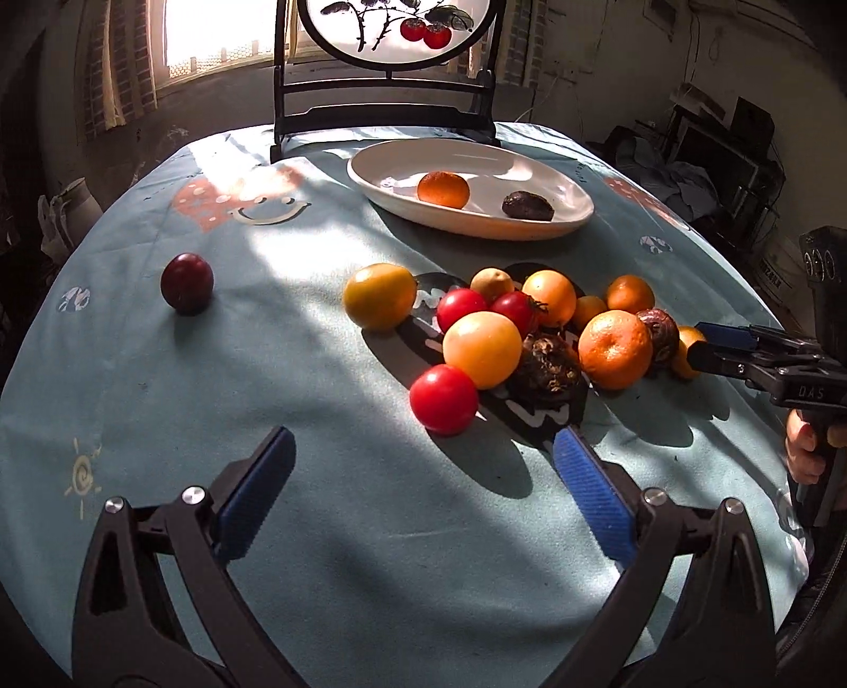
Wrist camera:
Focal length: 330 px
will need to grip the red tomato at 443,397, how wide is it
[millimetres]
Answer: approx. 32 millimetres
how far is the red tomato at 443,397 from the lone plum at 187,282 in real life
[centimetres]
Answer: approx. 17.4 centimetres
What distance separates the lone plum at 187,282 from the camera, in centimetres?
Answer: approx. 16.7 centimetres
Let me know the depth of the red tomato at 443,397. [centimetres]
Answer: approx. 13.7 centimetres
